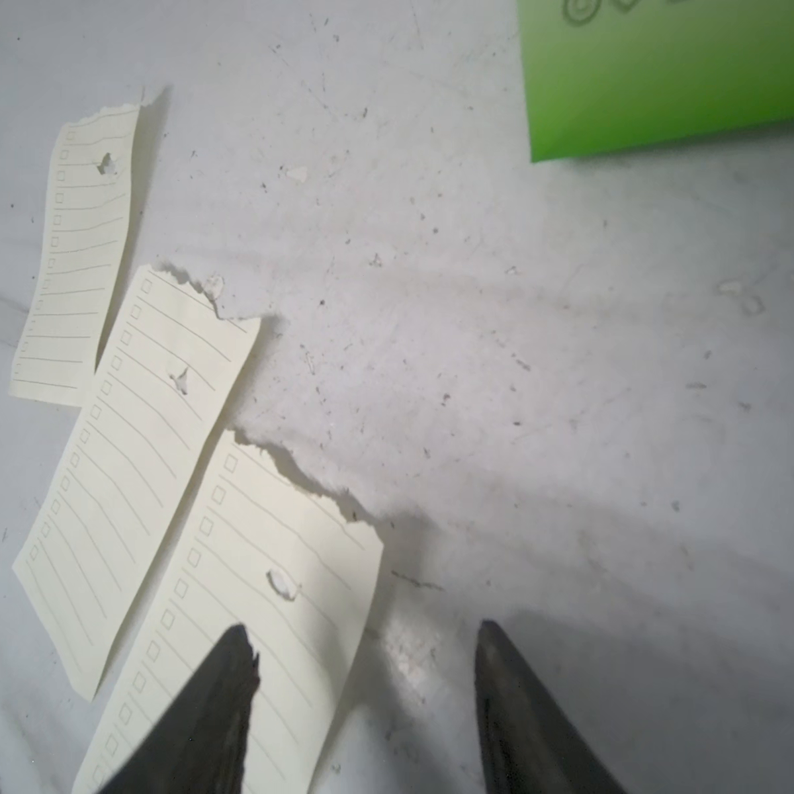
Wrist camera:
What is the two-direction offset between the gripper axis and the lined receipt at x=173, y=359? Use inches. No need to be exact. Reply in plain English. In gripper coordinates, pointing the fingers straight at the lined receipt at x=173, y=359 calls for a shift of 3 inches left and 1 inch up.
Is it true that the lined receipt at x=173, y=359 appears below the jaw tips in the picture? No.
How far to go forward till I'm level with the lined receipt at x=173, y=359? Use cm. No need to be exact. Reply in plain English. The along-axis distance from the fingertips to the lined receipt at x=173, y=359 works out to 8 centimeters.
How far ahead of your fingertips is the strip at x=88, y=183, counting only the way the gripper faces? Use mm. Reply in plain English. The fingertips would come level with the strip at x=88, y=183 after a forward move of 163 millimeters.
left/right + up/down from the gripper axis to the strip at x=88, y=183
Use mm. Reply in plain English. To center the strip at x=88, y=183 on the tool axis, the gripper moves 128 millimeters left and 79 millimeters up.
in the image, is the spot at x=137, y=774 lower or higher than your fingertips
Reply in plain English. In the image, the spot at x=137, y=774 appears lower than the fingertips.
